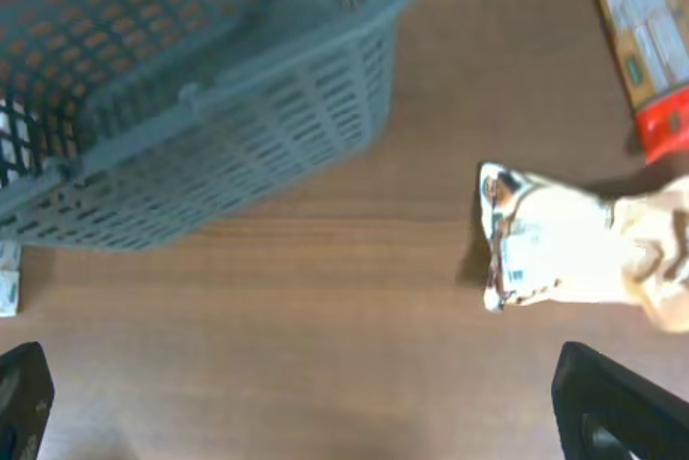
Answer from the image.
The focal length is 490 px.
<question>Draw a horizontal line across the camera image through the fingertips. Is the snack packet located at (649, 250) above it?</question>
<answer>yes</answer>
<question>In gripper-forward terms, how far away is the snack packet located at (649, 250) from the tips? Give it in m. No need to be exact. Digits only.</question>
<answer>0.29</answer>
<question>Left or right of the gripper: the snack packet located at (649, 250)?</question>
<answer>right</answer>
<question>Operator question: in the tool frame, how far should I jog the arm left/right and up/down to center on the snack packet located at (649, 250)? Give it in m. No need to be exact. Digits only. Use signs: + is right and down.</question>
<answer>[0.29, 0.15]</answer>
